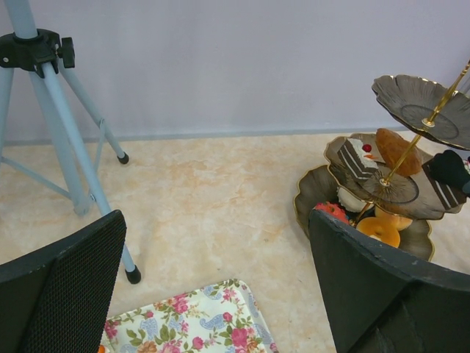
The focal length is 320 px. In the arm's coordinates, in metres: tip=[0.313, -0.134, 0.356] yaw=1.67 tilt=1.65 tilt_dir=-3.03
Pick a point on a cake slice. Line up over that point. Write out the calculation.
Cake slice: pixel (357, 158)
Where the gripper would land: below the image
Error right in the image ≈ 0.239 m
Error up in the image ≈ 0.268 m
Image right, in the arm's axes = (cos(yaw), sin(yaw)) = (cos(1.67), sin(1.67)) = (-0.099, 0.995)
Image up, in the arm's axes = (-sin(yaw), cos(yaw)) = (-0.995, -0.099)
Move = error right * image right + error up * image up = 0.239 * (-0.099, 0.995) + 0.268 * (-0.995, -0.099) = (-0.290, 0.211) m
Goal = tip + move = (0.313, -0.134) + (-0.290, 0.211) = (0.023, 0.077) m
Distance to move = sqrt((-0.290)^2 + 0.211^2) = 0.359 m
Lined up before moving (within 0.02 m)? 0.359 >= 0.02, so no
